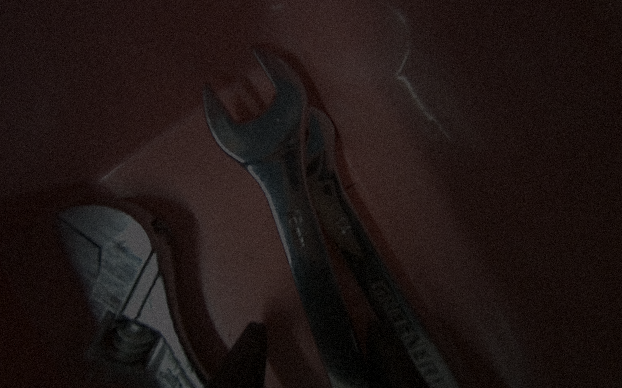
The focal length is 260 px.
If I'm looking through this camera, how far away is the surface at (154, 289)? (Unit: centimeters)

around 9.3 cm

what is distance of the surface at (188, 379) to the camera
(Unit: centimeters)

around 9.2 cm

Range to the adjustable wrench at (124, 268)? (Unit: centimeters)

around 9.3 cm

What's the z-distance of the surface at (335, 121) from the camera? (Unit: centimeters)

around 9.2 cm

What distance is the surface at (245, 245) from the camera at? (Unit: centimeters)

around 10.2 cm

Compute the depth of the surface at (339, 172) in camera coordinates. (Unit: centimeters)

around 9.5 cm

